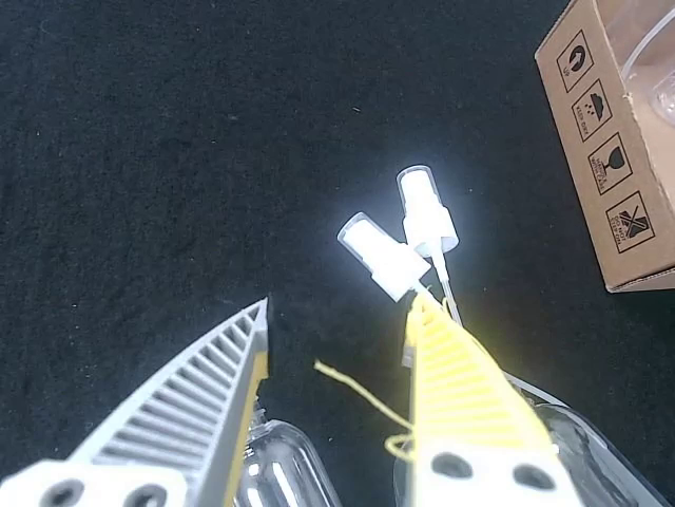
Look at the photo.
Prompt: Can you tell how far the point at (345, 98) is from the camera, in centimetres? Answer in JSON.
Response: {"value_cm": 26.7}

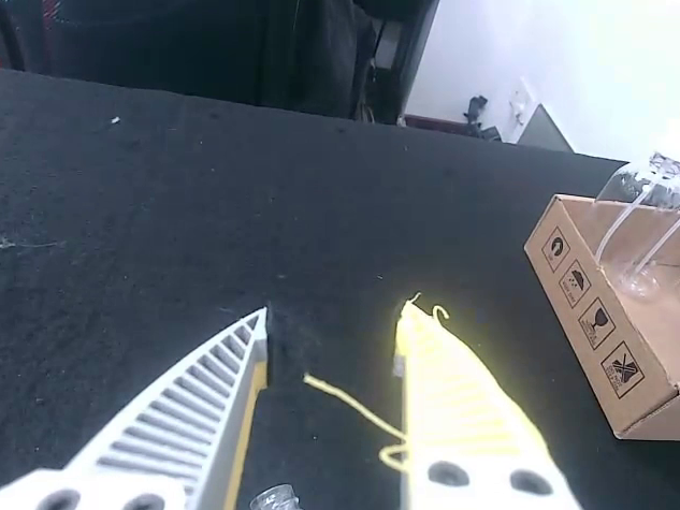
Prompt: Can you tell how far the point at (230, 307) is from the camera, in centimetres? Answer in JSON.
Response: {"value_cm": 28.7}

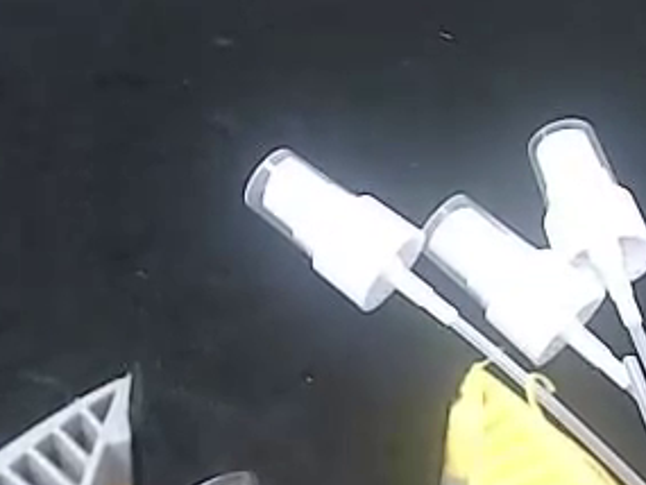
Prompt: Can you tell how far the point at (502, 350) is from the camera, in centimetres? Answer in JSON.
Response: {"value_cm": 25.0}

